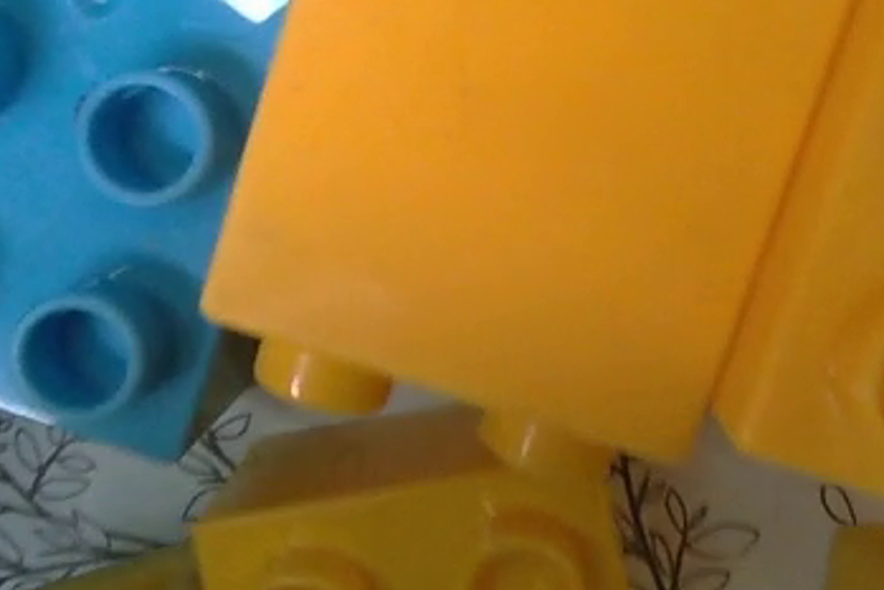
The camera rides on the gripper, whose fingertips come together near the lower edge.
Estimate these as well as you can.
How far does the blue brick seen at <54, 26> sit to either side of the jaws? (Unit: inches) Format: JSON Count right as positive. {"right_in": -1.4}
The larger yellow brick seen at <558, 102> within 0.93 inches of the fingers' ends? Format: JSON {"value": false}
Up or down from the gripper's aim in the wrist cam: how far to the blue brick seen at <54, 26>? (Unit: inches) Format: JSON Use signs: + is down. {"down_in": -2.1}
